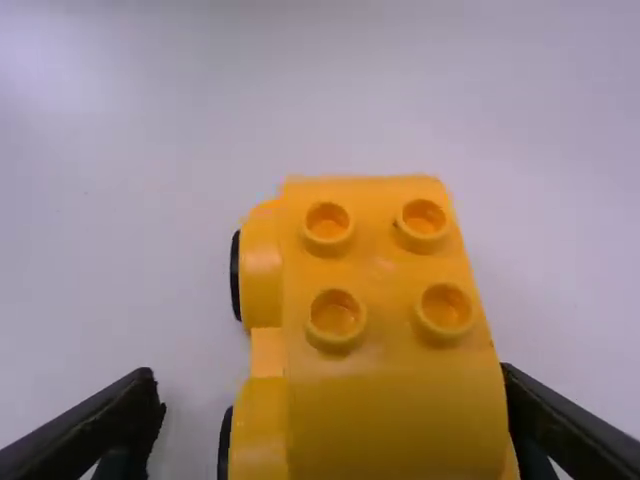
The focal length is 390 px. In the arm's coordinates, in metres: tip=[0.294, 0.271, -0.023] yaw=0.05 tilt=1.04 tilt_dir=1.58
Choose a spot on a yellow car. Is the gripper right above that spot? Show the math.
Yellow car: pixel (389, 409)
Spot straight below the gripper: (324, 388)
Gap right in the image ≈ 0.011 m
Gap up in the image ≈ -0.010 m
Image right, in the arm's axes = (cos(yaw), sin(yaw)) = (cos(0.05), sin(0.05)) = (0.999, 0.050)
Image up, in the arm's axes = (-sin(yaw), cos(yaw)) = (-0.050, 0.999)
Move = gap right × image right + gap up × image up = 0.011 × (0.999, 0.050) + (-0.010) × (-0.050, 0.999) = (0.011, -0.009) m
New position = tip + move = (0.294, 0.271) + (0.011, -0.009) = (0.305, 0.262) m
Distance to move = √(0.011² + (-0.009)²) = 0.014 m
Lined up (within 0.02 m)? 0.014 < 0.02, so yes
